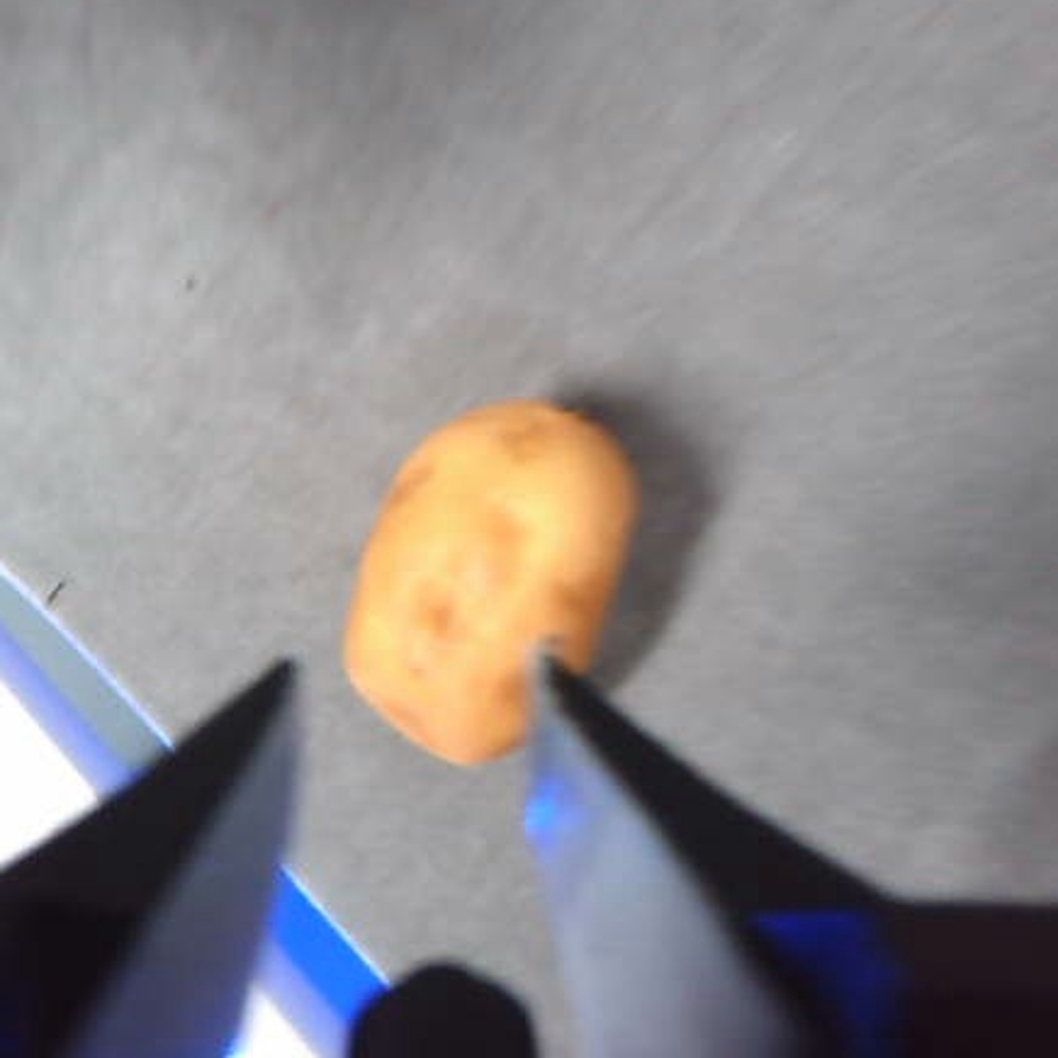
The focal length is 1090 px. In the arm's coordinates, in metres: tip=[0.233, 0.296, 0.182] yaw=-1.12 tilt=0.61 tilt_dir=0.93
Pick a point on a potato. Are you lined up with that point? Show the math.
Potato: pixel (497, 546)
Going straight down, the gripper lands at: (614, 667)
Gap right in the picture ≈ -0.019 m
Gap up in the picture ≈ 0.028 m
Picture right, in the arm's axes = (cos(yaw), sin(yaw)) = (cos(-1.12), sin(-1.12)) = (0.436, -0.900)
Picture up, in the arm's axes = (-sin(yaw), cos(yaw)) = (0.900, 0.436)
Move = gap right · picture right + gap up · picture up = -0.019 · (0.436, -0.900) + 0.028 · (0.900, 0.436) = (0.017, 0.029) m
New position = tip + move = (0.233, 0.296) + (0.017, 0.029) = (0.250, 0.325) m
Distance to move = √(0.017² + 0.029²) = 0.034 m
Lined up (within 0.02 m)? 0.034 ≥ 0.02, so no
